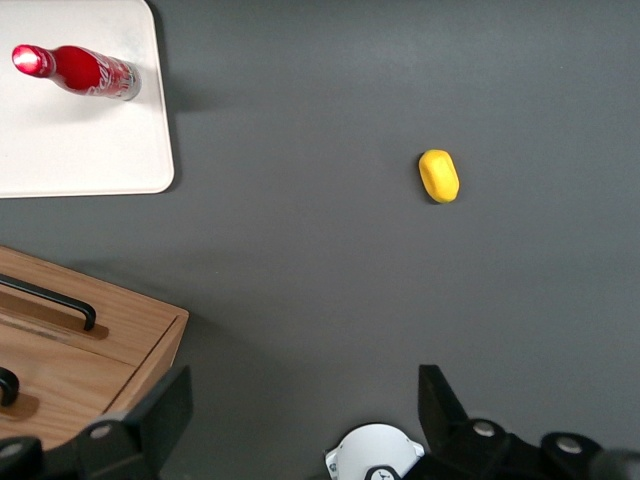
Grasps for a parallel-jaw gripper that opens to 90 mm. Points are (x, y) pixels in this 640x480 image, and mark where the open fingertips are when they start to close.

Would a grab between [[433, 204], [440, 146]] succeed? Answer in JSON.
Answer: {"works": true}

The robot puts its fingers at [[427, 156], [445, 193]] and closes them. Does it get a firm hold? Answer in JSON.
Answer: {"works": false, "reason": "too_narrow"}

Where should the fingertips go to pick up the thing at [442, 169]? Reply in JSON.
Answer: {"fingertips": [[416, 183], [456, 166]]}

